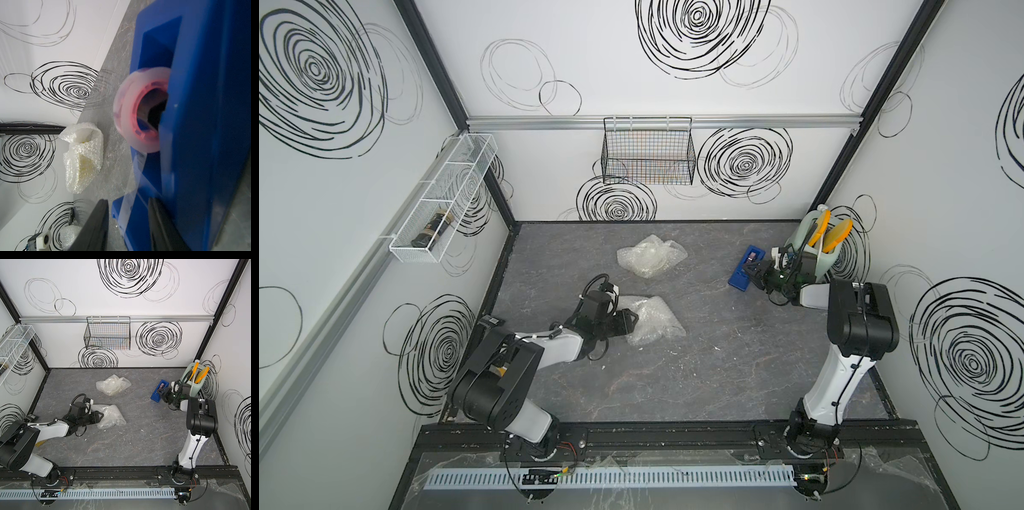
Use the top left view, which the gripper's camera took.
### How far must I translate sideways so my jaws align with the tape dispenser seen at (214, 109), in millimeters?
38 mm to the right

